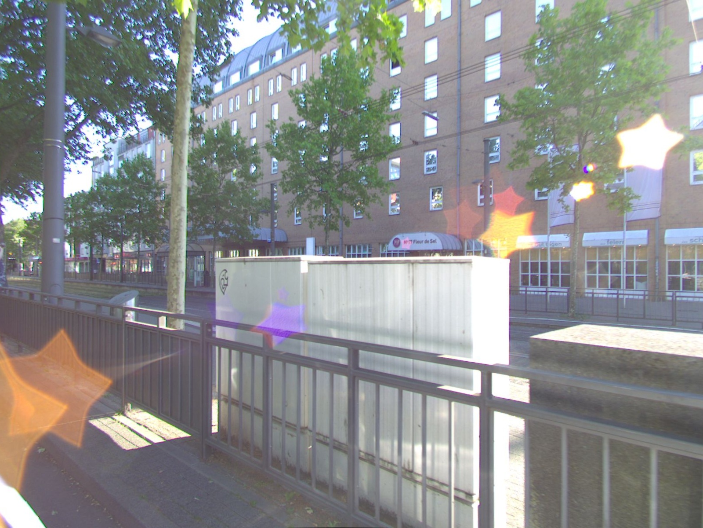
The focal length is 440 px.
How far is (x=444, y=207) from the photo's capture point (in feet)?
106

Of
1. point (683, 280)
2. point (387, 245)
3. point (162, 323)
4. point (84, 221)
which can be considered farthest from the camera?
point (84, 221)

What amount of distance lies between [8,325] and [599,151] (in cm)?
1422

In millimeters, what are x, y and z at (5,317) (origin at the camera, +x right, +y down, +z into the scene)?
(-5971, 889, 7420)

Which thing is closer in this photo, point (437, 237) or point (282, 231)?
point (437, 237)

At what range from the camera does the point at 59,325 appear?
5.36 metres

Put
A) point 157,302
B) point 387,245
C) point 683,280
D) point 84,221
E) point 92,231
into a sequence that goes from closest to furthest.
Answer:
point 157,302 → point 683,280 → point 387,245 → point 92,231 → point 84,221

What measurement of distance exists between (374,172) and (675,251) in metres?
16.9

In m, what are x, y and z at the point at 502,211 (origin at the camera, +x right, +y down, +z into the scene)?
(10.02, -3.37, 29.33)

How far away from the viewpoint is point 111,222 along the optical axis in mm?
38863

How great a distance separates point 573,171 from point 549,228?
9.10 m

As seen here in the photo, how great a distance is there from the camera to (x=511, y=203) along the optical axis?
28979 millimetres

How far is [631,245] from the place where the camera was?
24.6m

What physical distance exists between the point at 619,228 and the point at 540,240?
4239mm

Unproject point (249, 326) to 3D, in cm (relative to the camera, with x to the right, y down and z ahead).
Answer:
(-295, 174, 1256)

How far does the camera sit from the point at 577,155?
543 inches

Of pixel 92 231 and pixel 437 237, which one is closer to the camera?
pixel 437 237

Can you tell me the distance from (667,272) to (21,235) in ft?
264

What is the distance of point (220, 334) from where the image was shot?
31.3 feet

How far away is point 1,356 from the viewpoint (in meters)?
6.59

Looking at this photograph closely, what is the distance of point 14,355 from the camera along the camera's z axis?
22.0 feet

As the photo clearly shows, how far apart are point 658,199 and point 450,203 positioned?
46.0ft

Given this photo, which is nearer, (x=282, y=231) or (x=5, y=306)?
(x=5, y=306)
